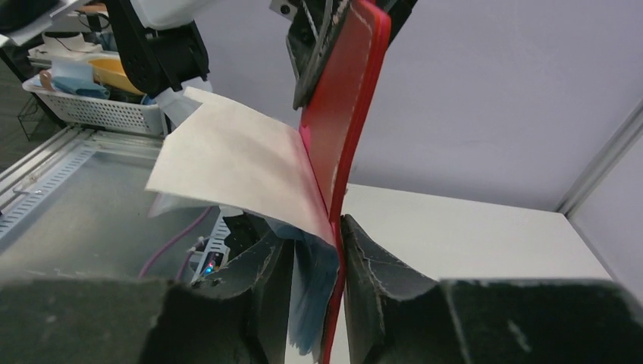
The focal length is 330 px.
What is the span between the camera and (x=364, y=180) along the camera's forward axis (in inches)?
33.72

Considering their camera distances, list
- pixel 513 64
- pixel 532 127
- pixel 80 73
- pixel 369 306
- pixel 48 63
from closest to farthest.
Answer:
pixel 369 306
pixel 513 64
pixel 532 127
pixel 80 73
pixel 48 63

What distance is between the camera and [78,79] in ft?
2.630

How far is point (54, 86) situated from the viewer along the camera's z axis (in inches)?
30.10

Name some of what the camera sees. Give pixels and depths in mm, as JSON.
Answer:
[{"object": "red cover", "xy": [344, 91], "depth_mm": 112}]

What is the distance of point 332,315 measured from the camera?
12.4cm

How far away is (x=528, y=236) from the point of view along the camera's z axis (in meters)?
0.745

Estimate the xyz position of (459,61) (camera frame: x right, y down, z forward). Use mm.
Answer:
(281, -244, 655)

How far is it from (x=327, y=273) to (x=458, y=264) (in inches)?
24.11

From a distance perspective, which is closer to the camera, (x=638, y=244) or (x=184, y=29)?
(x=184, y=29)

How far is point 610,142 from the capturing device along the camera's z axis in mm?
734

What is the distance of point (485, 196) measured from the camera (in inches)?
33.84

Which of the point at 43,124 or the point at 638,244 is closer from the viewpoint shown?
the point at 638,244

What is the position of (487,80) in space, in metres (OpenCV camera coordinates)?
(0.348, -0.212, 0.675)

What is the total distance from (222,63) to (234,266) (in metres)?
0.685

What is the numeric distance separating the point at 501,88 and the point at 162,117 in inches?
29.35

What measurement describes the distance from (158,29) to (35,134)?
2.292 metres

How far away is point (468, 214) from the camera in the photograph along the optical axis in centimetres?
77.6
